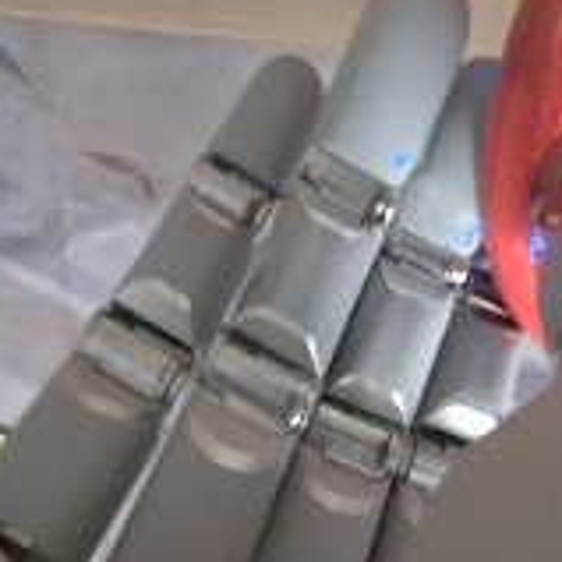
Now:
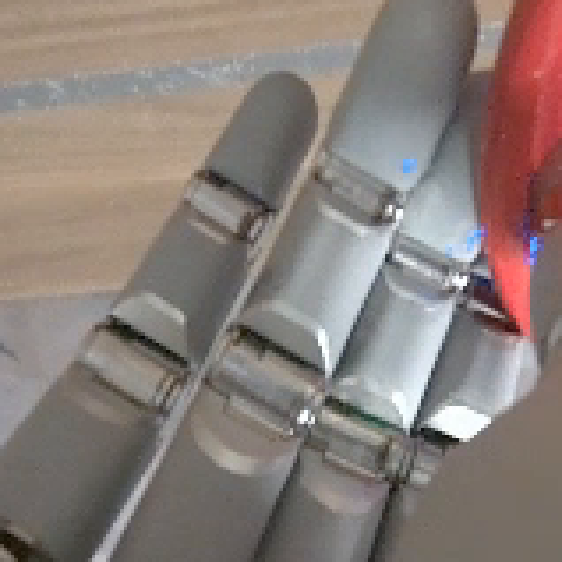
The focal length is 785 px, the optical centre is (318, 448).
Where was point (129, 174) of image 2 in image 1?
out of view
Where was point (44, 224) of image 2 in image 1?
out of view
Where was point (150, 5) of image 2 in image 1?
out of view
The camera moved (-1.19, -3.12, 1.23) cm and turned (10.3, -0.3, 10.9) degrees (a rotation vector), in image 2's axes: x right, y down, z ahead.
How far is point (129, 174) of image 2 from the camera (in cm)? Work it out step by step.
Match in image 1: out of view, so can't triangulate
Depth ≈ 36.4 cm
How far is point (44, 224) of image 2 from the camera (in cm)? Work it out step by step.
Match in image 1: out of view, so can't triangulate
Depth ≈ 41.1 cm
